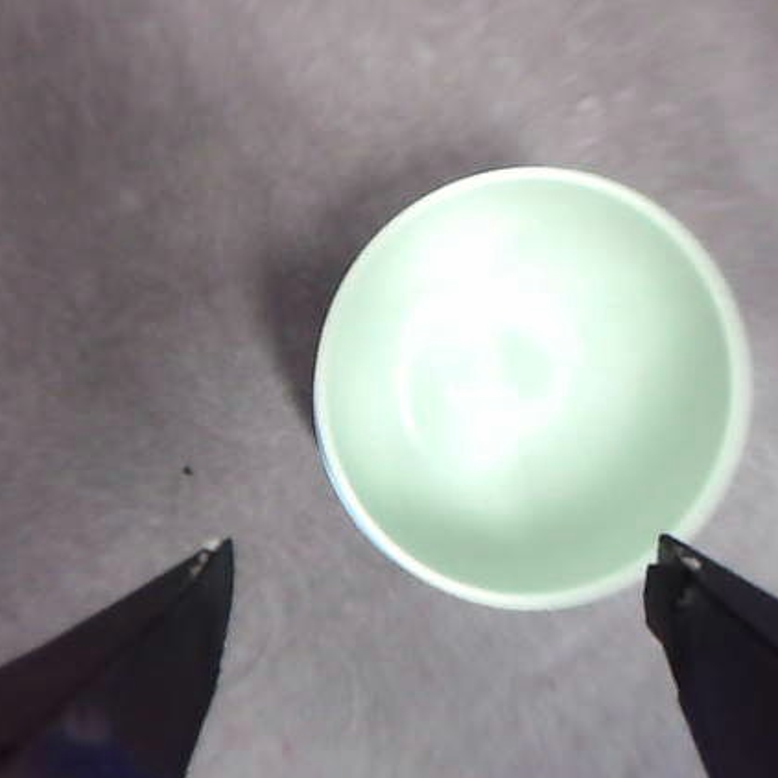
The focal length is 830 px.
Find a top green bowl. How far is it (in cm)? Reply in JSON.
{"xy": [531, 388], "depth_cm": 34.6}
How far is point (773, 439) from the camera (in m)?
0.38
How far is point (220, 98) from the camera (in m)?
0.34
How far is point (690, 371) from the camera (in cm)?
31.1
